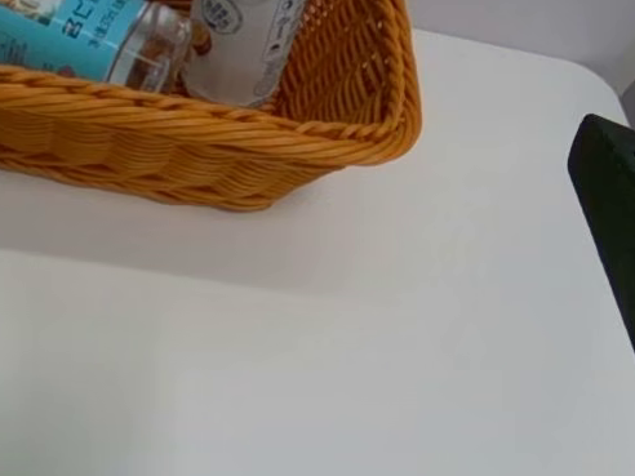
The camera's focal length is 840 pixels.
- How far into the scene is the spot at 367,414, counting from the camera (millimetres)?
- Approx. 354 millimetres.
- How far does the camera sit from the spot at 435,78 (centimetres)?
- Approx. 50.3 centimetres.
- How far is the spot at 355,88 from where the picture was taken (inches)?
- Approx. 14.6 inches.
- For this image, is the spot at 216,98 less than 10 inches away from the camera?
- No.
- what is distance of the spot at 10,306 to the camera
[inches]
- Approx. 12.8 inches.
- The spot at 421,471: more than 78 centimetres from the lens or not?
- No.
